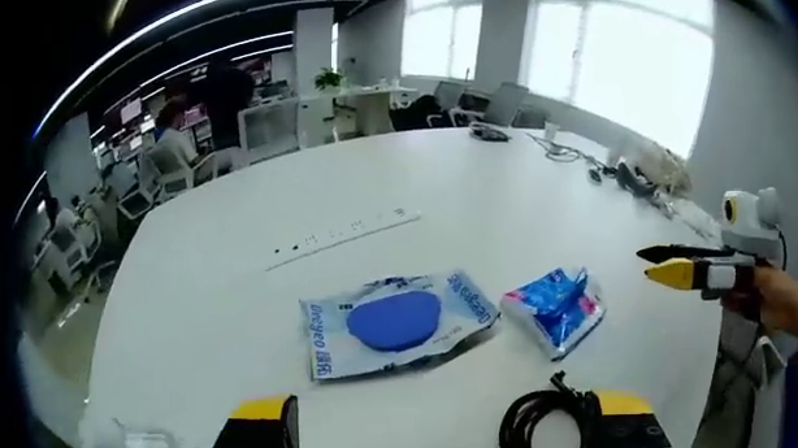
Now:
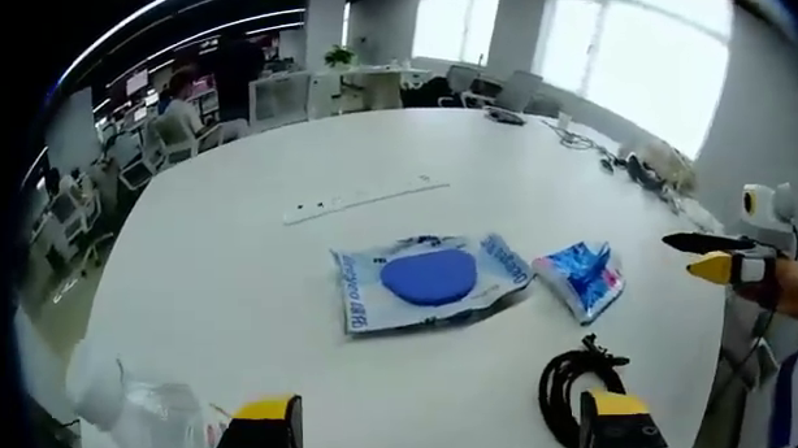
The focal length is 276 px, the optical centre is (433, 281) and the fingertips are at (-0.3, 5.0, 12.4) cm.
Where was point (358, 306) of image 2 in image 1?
[323, 355]
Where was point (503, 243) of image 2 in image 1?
[469, 281]
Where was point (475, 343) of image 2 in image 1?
[436, 388]
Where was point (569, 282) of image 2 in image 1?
[536, 318]
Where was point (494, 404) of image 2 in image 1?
out of view
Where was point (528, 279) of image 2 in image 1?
[492, 319]
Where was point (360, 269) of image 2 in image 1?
[327, 317]
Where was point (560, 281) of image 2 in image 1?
[528, 317]
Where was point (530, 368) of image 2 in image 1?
[494, 410]
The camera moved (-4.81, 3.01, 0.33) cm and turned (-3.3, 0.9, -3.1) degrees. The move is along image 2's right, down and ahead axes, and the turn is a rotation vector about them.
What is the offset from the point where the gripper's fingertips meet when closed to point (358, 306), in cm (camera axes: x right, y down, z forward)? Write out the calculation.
Same point in image 1: (323, 355)
Lens distortion: too large to triangulate
Depth by eye ≈ 26.1 cm
Right of the camera ≈ -7.3 cm
Down from the camera ≈ 2.5 cm
From the fingertips = (right, down, depth) - fingertips = (-7.3, 2.5, 26.1) - (-0.3, 5.0, 12.4) = (-7.0, -2.5, 13.7) cm
Between the fingers? no
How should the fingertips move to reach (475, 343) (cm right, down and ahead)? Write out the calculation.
Same point in image 1: (436, 388)
Lens distortion: small
Without the rotation = (436, 388) rotated by (3.3, -0.9, 3.1) degrees = (426, 370)
Parallax in x = 426 - 475 = -49 px
Pixels from centre = 426 - 433 = -7 px
Depth = (focal length × move right - pixels from centre × move ahead) / parallax = (276 × (-4.81) - (-7) × 0.33) / (-49) = (-1327.56 - (-2.31)) / (-49) = -1325.25 / (-49) = 27.0 cm
Right of the camera ≈ 4.2 cm
Down from the camera ≈ 6.3 cm
From the fingertips = (right, down, depth) - fingertips = (4.2, 6.3, 27.0) - (-0.3, 5.0, 12.4) = (4.5, 1.3, 14.6) cm
Between the fingers? no
